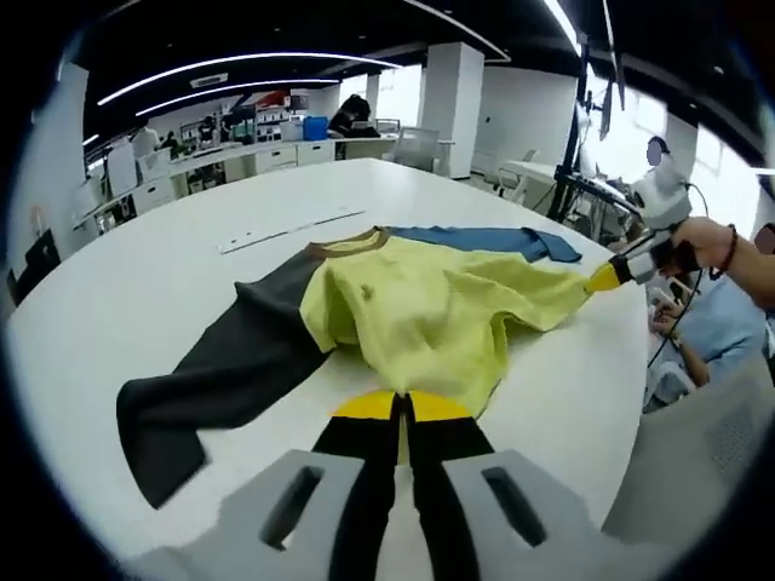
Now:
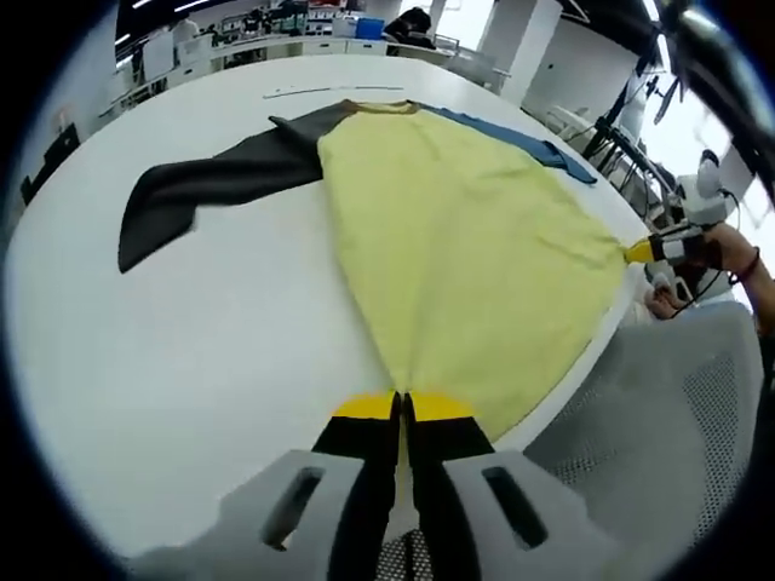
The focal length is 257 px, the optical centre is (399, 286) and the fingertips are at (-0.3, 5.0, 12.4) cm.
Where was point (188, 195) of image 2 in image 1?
[179, 420]
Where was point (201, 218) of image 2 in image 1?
[209, 449]
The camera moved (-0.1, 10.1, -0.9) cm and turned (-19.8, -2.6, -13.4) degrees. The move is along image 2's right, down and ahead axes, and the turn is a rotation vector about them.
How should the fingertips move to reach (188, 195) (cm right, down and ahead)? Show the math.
Match in image 1: (179, 420)
Lens distortion: too large to triangulate
Estimated depth ≈ 15.8 cm
Right of the camera ≈ -18.7 cm
Down from the camera ≈ -8.0 cm
Offset = (right, down, depth) - fingertips = (-18.7, -8.0, 15.8) - (-0.3, 5.0, 12.4) = (-18.4, -13.0, 3.4) cm
Would the fingertips close on that exact spot? no
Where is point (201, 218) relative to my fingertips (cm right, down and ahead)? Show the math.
Match in image 1: (209, 449)
Lens distortion: too large to triangulate
Estimated depth ≈ 15.6 cm
Right of the camera ≈ -16.0 cm
Down from the camera ≈ -5.5 cm
Offset = (right, down, depth) - fingertips = (-16.0, -5.5, 15.6) - (-0.3, 5.0, 12.4) = (-15.7, -10.5, 3.2) cm
Would the fingertips close on that exact spot? no
